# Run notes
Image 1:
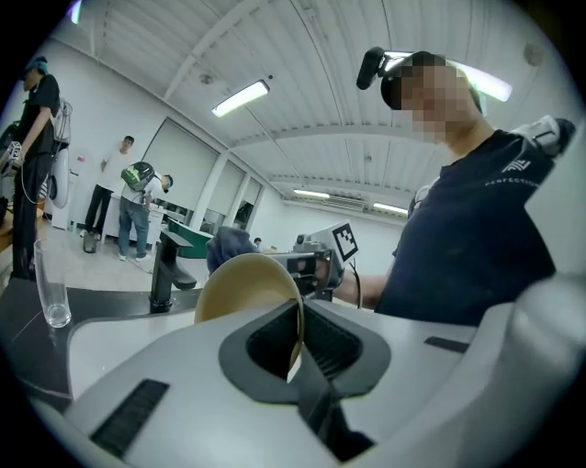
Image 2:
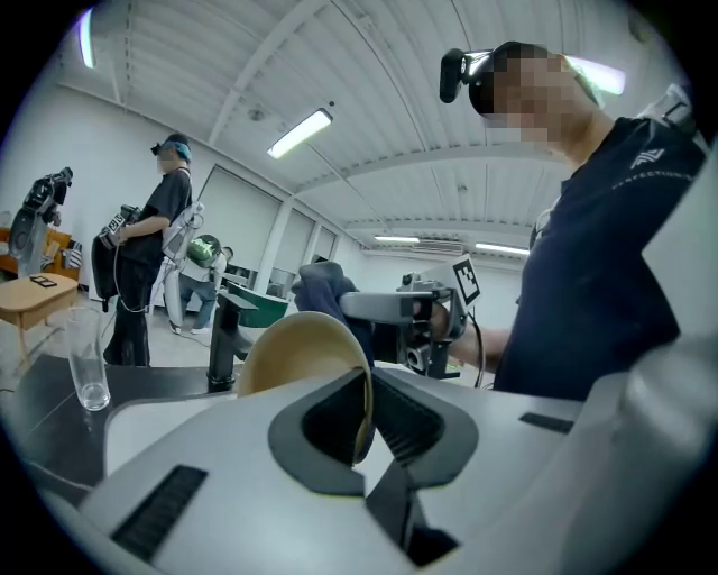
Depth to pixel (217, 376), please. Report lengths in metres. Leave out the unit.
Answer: 0.25
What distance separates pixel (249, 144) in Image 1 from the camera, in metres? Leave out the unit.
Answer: 2.68
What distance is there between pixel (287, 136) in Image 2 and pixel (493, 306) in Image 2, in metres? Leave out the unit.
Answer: 5.13
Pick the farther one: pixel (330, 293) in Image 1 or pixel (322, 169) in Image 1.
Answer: pixel (322, 169) in Image 1
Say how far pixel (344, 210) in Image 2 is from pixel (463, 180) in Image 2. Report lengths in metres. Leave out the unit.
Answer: 2.69
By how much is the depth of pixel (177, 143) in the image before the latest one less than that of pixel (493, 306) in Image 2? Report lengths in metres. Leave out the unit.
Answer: 1.42
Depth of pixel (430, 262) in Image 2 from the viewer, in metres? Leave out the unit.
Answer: 4.37
